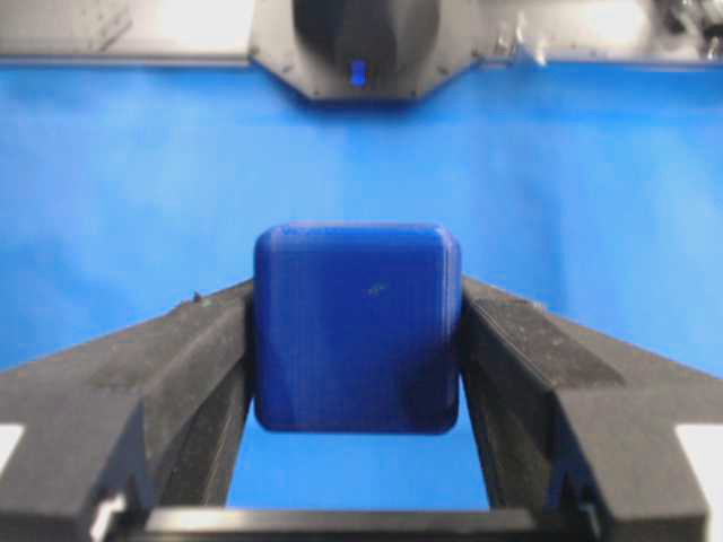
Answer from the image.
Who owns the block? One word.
Unknown
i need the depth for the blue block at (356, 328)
5.6 inches
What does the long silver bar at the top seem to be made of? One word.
Metal
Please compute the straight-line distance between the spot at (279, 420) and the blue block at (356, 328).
0.9 inches
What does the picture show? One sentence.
A gripper with two dark fingers holds a dark blue block above a bright blue surface, with metal equipment at the top.
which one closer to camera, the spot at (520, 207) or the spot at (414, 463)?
the spot at (414, 463)
